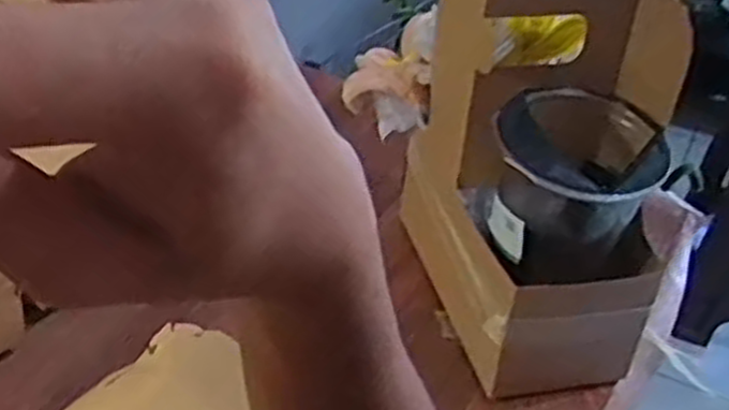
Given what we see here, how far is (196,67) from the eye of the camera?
0.403ft

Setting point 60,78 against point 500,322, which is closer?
point 60,78

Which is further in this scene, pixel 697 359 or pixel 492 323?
pixel 697 359

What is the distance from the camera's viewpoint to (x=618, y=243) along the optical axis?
1.703ft

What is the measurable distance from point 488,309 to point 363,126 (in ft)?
0.79

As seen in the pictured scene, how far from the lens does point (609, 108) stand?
1.673 feet

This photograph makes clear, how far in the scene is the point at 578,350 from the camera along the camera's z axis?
52.0cm

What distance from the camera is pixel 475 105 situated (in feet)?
1.62

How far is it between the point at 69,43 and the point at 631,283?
424 mm

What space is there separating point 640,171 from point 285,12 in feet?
6.19

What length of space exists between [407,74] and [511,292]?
0.15 meters

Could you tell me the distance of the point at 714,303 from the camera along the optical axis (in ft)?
5.44

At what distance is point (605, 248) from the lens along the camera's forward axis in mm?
524

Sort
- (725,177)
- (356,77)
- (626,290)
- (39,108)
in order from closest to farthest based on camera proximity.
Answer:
(39,108)
(626,290)
(356,77)
(725,177)

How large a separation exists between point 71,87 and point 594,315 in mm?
428

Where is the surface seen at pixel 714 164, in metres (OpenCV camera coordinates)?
(0.645, -0.075, 1.622)

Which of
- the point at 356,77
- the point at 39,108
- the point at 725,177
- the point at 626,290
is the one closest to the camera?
the point at 39,108

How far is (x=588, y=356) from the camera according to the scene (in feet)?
1.72

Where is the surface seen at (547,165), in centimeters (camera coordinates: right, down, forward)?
(9.5, -2.1, 45.4)

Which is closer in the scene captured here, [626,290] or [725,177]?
[626,290]

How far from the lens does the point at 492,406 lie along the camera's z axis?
52.7cm

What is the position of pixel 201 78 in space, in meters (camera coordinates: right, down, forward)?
(-0.024, -0.019, 0.124)
